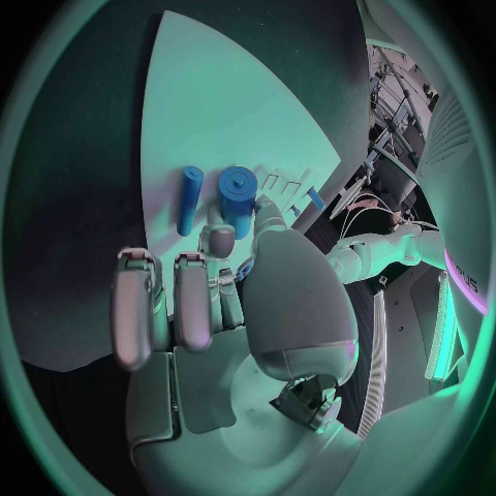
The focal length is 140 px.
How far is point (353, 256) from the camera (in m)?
0.331
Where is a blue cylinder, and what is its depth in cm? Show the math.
Position in the image: (189, 199)
Edge pixels: (184, 236), (194, 166)
Size in pixels = √((194 - 184)² + (236 - 166)²) = 71 px
Physical size ≈ 5.0 cm
Depth = focal length × physical size / size in pixels = 140 × 5.0 / 71 = 9.9 cm
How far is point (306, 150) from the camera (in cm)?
16.1
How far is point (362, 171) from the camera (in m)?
1.096
